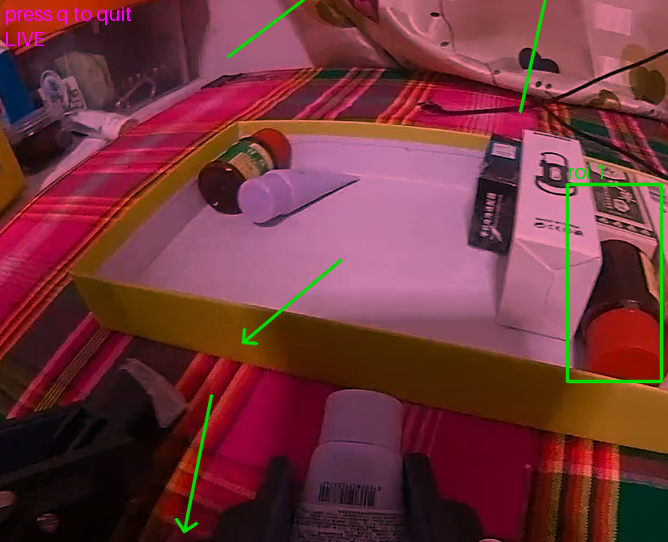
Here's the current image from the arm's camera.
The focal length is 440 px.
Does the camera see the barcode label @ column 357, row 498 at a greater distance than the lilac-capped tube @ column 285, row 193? No.
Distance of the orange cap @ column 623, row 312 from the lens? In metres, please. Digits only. 0.121
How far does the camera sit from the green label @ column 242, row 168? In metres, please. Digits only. 0.223
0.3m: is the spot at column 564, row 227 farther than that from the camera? No.
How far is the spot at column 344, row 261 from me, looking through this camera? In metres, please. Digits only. 0.196
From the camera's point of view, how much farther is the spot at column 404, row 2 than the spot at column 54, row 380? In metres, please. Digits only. 0.187
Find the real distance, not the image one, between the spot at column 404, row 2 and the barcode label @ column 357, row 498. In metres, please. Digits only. 0.402
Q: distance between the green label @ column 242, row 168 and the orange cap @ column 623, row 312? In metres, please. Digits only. 0.185
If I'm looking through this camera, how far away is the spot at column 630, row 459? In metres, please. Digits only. 0.111
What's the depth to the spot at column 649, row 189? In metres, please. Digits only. 0.177
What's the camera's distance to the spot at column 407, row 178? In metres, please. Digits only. 0.247
